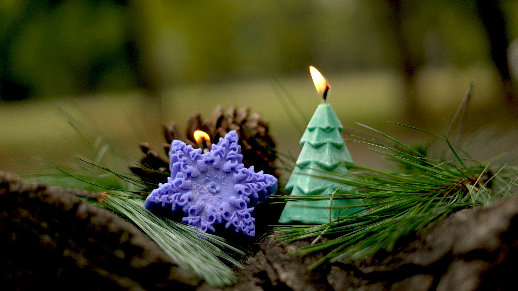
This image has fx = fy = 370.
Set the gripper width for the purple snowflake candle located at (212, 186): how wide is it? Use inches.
2.6 in
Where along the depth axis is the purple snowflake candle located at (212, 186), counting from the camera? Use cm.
21.2 cm
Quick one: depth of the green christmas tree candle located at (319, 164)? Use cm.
21.8 cm
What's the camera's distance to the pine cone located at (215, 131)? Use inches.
10.1 in
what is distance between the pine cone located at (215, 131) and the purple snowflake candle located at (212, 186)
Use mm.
56 mm
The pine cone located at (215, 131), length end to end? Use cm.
9.9 cm
